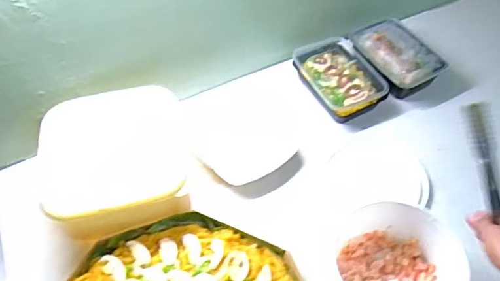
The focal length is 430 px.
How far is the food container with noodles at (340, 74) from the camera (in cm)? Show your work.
Edge pixels: (311, 43), (368, 111)
True span ~ 17.0 cm
Span in the image = sqrt((368 - 311)**2 + (111 - 43)**2) = 89 px
Distance = focal length * true span / span in the image = 430 * 17.0 / 89 = 82.1 cm
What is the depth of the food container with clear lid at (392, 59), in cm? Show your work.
Edge pixels: (373, 23), (424, 88)
True span ~ 16.2 cm
Span in the image = sqrt((424 - 373)**2 + (88 - 23)**2) = 83 px
Distance = focal length * true span / span in the image = 430 * 16.2 / 83 = 83.9 cm
